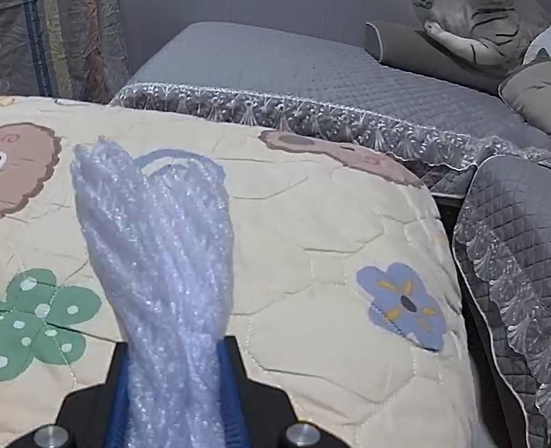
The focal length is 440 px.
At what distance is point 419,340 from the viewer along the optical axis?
0.907 ft

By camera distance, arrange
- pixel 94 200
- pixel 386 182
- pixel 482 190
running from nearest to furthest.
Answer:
pixel 94 200 → pixel 386 182 → pixel 482 190

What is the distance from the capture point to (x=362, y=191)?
410 millimetres

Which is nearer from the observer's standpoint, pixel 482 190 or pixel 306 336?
pixel 306 336

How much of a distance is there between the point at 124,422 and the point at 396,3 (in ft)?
6.62

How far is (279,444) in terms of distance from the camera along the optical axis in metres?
0.08

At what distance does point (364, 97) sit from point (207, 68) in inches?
17.07

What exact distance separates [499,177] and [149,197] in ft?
3.31

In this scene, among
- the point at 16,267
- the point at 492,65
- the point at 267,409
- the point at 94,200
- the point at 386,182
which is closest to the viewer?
the point at 267,409

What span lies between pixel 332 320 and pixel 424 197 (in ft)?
0.84

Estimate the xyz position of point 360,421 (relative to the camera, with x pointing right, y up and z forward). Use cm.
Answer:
(5.1, -10.5, 21.7)

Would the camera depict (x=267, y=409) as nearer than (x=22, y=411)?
Yes

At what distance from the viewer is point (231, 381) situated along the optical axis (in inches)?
3.83

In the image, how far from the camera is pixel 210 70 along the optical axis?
1126 mm

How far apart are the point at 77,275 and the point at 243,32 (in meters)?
1.58

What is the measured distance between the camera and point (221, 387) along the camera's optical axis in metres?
0.10

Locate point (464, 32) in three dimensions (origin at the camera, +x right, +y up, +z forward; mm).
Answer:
(823, 777, 1559)

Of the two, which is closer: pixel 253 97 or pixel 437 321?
pixel 437 321

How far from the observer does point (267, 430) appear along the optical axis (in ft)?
0.27

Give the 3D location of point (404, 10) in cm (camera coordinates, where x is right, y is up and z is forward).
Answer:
(62.7, 94.3, 173.4)

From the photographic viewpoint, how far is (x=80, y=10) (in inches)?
48.29

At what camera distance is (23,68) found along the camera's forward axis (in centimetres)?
129.8

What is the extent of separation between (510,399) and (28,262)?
889mm
